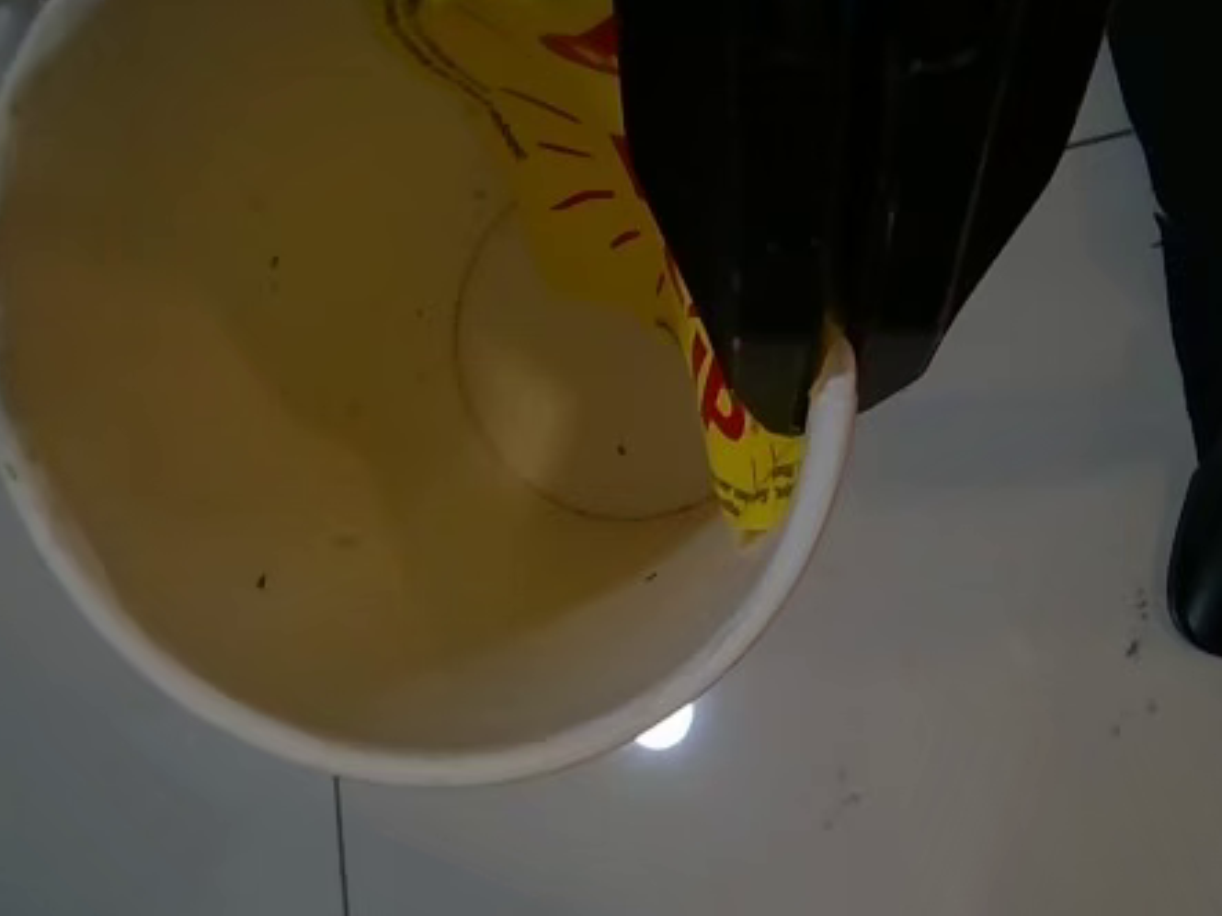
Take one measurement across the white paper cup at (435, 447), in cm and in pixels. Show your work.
Real size ≈ 8.0 cm
Edges: (36, 21), (677, 706)
Size in the image = √((677 - 36)² + (706 - 21)²) = 938 px
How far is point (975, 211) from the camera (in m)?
0.070
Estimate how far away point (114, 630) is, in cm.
10.3
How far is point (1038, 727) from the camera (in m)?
0.603
